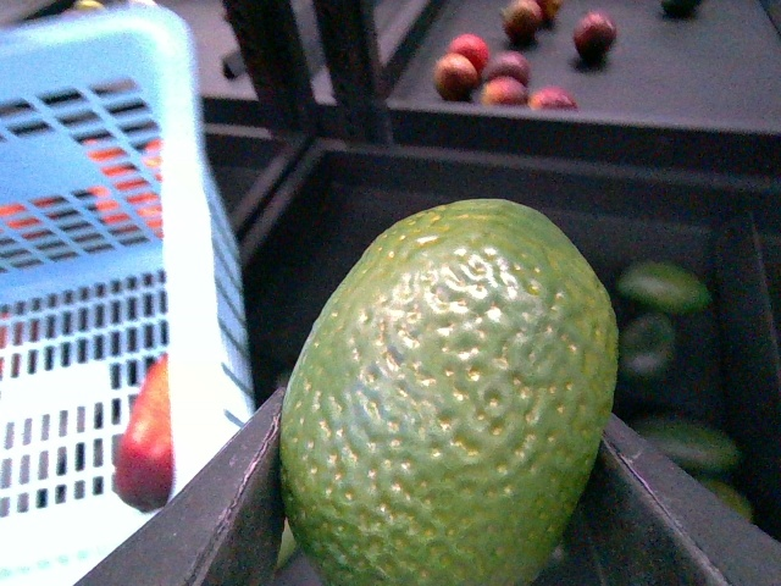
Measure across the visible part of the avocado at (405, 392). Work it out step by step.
Real size ≈ 5.4 cm
Edges: (287, 392), (613, 392)
Size in pixels = 613 - 287 = 326 px
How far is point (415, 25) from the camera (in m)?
1.01
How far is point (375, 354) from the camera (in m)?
0.07
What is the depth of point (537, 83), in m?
0.89
